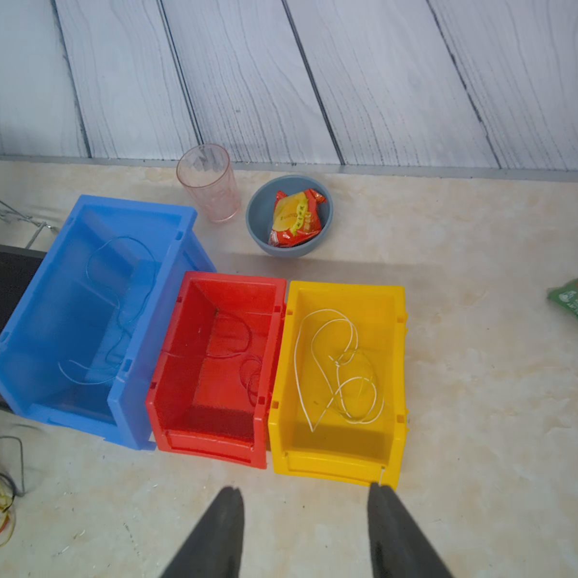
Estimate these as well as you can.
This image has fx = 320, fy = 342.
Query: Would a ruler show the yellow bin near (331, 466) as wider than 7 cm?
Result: Yes.
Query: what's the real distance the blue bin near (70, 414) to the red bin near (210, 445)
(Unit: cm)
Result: Around 15.6 cm.
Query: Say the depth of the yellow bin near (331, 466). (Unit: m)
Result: Roughly 0.309 m.
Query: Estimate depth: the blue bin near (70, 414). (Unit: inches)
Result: 13.5 in from the camera.
